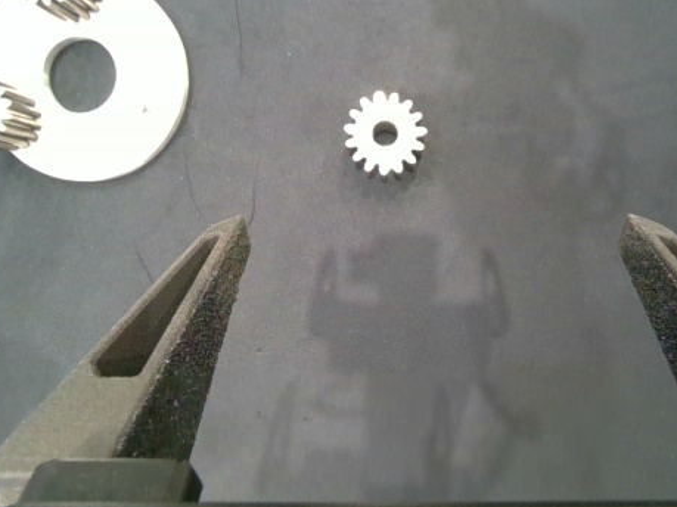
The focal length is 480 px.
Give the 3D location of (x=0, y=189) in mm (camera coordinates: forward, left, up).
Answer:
(351, 228, 44)

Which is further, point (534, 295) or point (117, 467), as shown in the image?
point (534, 295)

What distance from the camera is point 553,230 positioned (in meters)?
0.305

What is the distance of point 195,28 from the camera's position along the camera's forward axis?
0.330 m

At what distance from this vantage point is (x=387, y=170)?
288 millimetres

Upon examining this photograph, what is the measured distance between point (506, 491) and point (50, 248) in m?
0.354

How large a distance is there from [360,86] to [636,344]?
0.253 meters

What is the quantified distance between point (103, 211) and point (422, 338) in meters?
0.232

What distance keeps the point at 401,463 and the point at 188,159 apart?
252mm

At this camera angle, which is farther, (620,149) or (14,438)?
(620,149)

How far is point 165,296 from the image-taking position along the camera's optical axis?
101mm

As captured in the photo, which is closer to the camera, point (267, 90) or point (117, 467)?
point (117, 467)

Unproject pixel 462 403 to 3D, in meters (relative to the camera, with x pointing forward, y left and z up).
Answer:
(0.317, -0.084, -0.102)

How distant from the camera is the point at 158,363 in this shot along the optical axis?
3.29 inches

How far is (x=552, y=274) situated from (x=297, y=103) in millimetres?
205

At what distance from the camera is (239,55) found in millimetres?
326

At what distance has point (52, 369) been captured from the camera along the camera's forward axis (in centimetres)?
35.2

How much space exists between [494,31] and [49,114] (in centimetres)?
29.8

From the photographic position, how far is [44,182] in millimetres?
347

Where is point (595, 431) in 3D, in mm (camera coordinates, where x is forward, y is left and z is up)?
(307, -174, -121)

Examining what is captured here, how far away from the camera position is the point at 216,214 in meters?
0.332

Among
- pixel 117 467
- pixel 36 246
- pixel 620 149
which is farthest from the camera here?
pixel 36 246

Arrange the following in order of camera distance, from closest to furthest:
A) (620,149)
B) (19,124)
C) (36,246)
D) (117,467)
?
(117,467)
(620,149)
(19,124)
(36,246)
